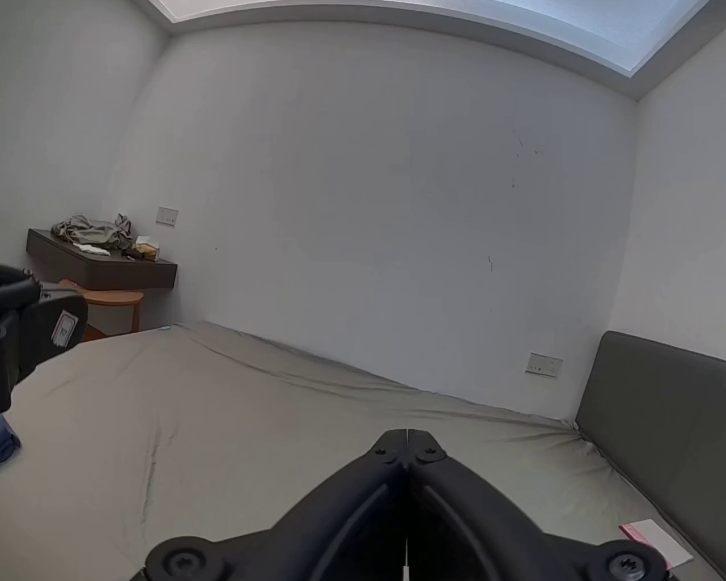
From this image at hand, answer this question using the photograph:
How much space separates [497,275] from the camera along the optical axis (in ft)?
4.52

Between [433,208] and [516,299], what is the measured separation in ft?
1.88

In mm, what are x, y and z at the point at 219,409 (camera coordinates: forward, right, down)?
(845, -427, 338)

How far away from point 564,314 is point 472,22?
158.1 centimetres

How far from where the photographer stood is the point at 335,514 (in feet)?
0.21

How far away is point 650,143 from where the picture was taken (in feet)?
3.52

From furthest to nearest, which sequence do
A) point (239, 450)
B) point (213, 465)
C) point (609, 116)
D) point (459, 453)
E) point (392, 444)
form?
point (609, 116) > point (459, 453) > point (239, 450) > point (213, 465) > point (392, 444)

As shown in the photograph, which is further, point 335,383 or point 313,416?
point 335,383

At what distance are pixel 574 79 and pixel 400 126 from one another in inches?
40.97

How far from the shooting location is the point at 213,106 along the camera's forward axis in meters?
1.64

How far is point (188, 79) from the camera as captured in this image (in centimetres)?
167.9

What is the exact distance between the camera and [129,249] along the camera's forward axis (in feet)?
4.86

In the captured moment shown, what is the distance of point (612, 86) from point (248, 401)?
2319 millimetres

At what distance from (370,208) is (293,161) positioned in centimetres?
48.1

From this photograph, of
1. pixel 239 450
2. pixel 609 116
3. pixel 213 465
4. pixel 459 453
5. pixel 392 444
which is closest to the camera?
pixel 392 444

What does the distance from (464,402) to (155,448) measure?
48.84 inches

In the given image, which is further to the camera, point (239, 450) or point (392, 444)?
point (239, 450)

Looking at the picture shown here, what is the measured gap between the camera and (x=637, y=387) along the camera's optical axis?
2.856 ft

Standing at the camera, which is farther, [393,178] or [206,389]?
[393,178]

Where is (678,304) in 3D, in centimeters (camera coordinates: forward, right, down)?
(79.6, 116.1, 4.4)

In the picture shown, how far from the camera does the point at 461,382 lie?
1413mm

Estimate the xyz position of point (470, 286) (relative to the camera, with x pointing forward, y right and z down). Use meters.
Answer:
(1.401, 0.487, -0.019)

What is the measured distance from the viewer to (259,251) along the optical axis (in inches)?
62.61
